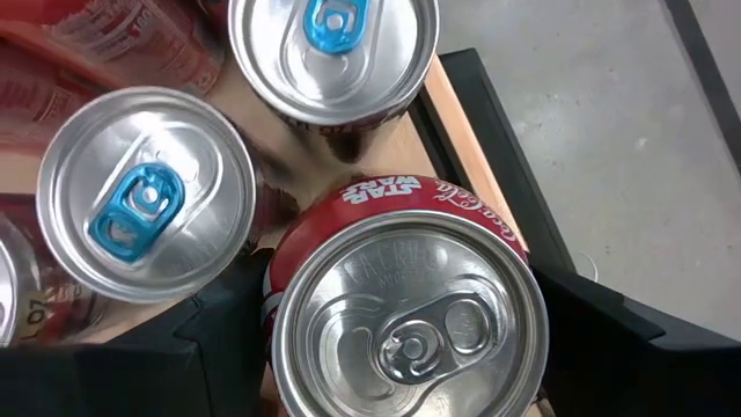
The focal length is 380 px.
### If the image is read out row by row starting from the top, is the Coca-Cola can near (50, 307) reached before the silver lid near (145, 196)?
No.

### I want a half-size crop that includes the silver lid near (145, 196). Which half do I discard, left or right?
Right.

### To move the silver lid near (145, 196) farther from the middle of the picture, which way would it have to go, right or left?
Left.

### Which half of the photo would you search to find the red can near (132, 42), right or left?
Left.

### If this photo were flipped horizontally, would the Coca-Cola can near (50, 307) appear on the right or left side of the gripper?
Right.

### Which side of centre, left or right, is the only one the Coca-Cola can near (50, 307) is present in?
Left.

